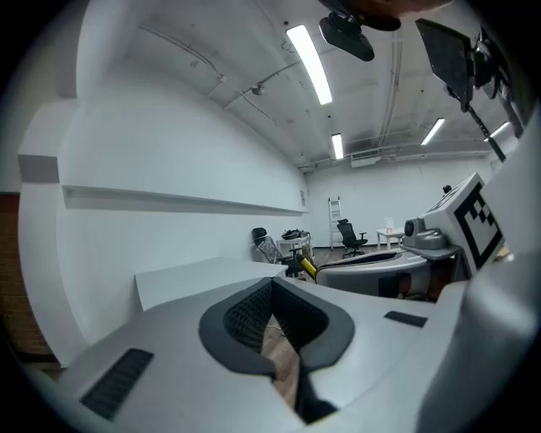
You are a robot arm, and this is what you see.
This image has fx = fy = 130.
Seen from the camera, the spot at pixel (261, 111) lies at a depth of 1.7 m.
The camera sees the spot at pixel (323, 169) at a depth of 4.5 m.
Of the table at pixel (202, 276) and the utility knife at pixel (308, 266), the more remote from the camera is the table.
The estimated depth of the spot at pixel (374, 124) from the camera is 2.3 m.
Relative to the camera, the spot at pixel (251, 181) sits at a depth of 2.1 m.
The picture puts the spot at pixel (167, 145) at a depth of 1.0 m.
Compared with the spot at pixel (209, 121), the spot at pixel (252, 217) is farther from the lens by 0.8 m.
